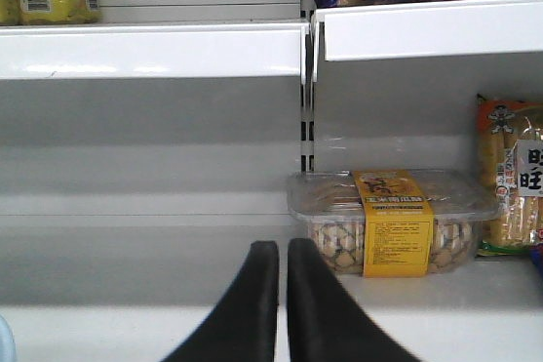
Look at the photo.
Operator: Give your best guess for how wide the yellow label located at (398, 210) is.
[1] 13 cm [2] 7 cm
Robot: [2]
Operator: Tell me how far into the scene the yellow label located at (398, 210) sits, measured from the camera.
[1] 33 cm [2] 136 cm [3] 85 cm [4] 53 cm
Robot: [4]
